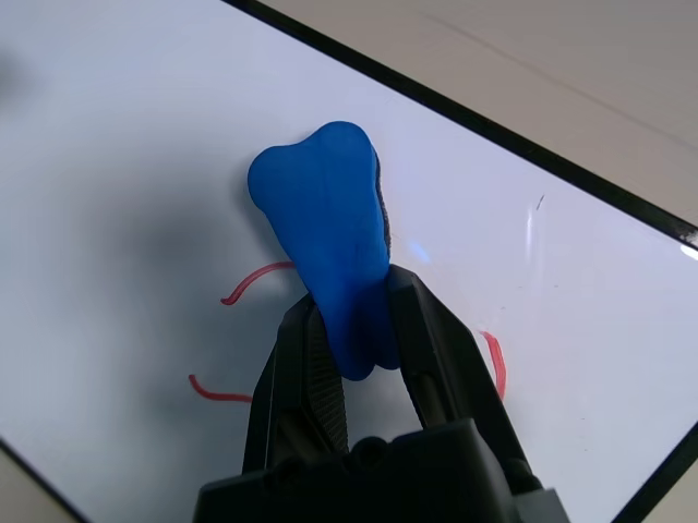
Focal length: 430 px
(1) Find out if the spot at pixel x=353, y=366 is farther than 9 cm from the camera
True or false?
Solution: True.
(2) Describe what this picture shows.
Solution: A black gripper holds a blue, bone-shaped object that looks like an eraser over a glossy white board with a few curved red marks on it.
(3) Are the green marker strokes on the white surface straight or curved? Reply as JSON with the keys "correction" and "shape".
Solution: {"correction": "The strokes are red, not green.", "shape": "curved"}
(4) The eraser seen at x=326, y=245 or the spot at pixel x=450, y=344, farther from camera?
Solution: eraser seen at x=326, y=245
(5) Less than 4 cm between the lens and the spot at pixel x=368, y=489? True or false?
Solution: False.
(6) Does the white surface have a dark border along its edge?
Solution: Yes, a black one.
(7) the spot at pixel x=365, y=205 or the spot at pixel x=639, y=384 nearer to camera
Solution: spot at pixel x=365, y=205
